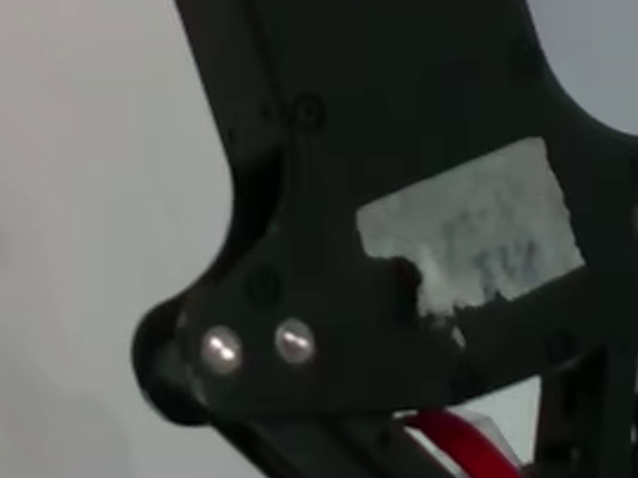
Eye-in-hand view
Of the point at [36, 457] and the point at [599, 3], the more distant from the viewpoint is the point at [599, 3].
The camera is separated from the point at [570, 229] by 5.6 inches.
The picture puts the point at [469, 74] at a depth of 5.5 inches.
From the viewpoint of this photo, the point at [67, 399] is 11.1 inches away.
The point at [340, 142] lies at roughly 5.3 inches from the camera.
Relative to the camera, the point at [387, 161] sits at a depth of 5.4 inches.
